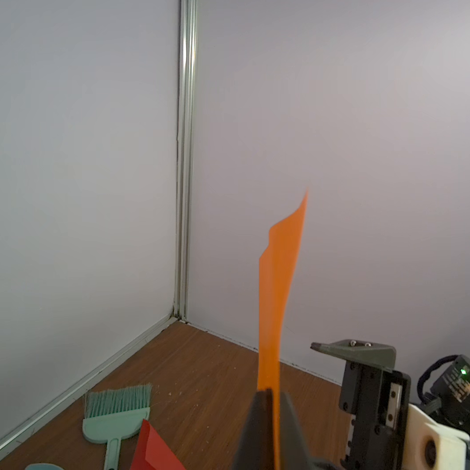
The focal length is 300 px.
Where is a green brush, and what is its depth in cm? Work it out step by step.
Location: (117, 409)
Endpoints: (83, 424), (140, 427)
Size in the image = sqrt((140 - 83)^2 + (427 - 424)^2) = 57 px
True size: about 10.6 cm
Depth = focal length * true size / size in the image = 300 * 10.6 / 57 = 55.8 cm
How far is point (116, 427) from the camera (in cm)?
55.9
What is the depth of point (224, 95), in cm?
73.0
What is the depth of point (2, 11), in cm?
41.3
